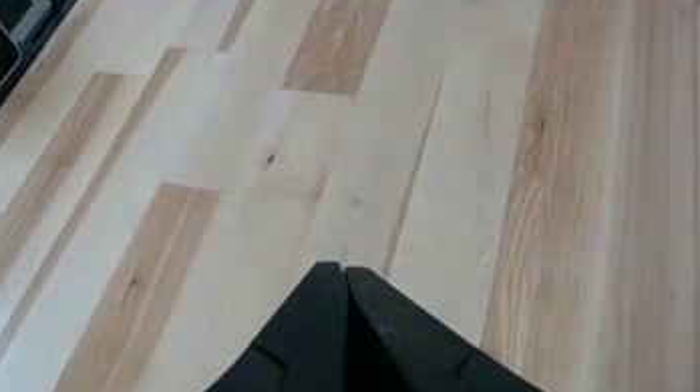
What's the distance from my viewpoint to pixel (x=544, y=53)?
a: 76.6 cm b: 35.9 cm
b
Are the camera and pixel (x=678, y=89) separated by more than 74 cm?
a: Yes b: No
b
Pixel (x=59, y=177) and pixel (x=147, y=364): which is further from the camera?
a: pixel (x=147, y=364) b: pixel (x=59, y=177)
b
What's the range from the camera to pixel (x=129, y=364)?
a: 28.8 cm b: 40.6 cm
a
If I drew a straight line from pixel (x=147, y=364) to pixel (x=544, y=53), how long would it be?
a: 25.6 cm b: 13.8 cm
a
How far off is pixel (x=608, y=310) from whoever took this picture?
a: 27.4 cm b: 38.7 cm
a
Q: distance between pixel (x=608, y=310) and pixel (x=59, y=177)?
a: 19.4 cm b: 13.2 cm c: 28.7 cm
c
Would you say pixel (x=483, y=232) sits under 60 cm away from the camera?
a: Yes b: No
a
